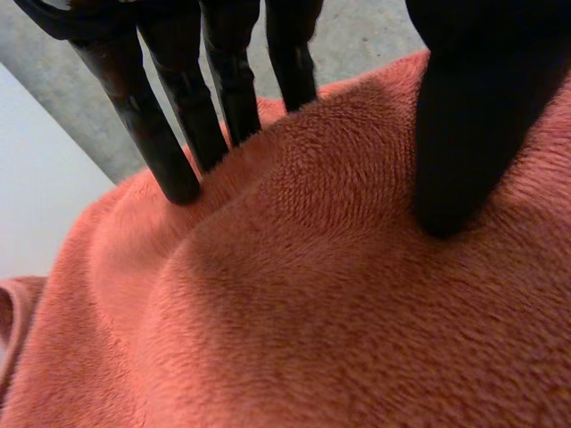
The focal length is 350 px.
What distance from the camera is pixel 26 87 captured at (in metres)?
0.469

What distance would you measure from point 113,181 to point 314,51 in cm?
34.2

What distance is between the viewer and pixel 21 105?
436mm

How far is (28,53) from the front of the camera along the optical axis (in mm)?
462

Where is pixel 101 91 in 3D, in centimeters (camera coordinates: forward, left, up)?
(47.8, 25.4, 17.3)

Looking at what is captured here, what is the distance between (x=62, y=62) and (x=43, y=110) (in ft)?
0.234

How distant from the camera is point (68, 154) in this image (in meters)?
0.448

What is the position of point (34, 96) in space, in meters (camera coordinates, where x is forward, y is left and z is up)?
(0.471, 0.342, 0.164)

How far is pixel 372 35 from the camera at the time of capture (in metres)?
0.501

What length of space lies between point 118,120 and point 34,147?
109 mm

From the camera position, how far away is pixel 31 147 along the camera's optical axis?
0.417 meters

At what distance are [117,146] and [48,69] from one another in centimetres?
13.1

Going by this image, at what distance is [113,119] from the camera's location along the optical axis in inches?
19.11

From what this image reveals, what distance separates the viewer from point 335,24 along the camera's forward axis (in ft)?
1.619

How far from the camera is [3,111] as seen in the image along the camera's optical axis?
0.414 meters

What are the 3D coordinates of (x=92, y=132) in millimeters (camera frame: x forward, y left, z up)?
(486, 271, 118)
